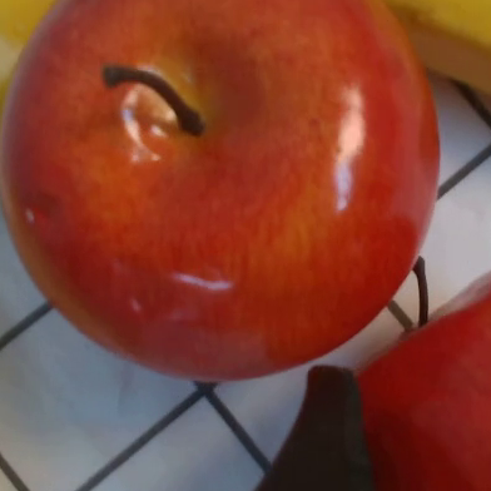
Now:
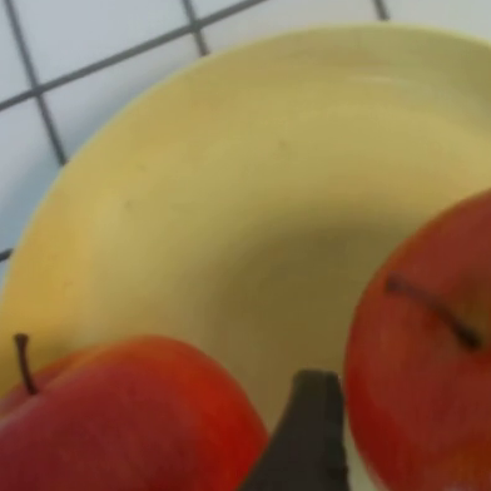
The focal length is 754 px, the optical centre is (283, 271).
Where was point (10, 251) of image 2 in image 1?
out of view
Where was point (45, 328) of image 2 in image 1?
out of view
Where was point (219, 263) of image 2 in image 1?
out of view
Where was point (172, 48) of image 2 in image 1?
out of view
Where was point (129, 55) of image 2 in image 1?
out of view
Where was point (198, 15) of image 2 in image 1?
out of view
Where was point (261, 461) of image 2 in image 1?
on the gripper
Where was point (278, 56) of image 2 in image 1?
out of view
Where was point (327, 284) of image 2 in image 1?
out of view
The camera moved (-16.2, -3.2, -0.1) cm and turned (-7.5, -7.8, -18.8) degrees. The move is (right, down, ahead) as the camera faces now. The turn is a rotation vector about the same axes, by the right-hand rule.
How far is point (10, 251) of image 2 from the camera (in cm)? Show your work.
Match in image 1: out of view, so can't triangulate
Depth by eye ≈ 23.0 cm
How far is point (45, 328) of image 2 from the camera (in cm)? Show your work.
Match in image 1: out of view, so can't triangulate
Depth by eye ≈ 21.7 cm
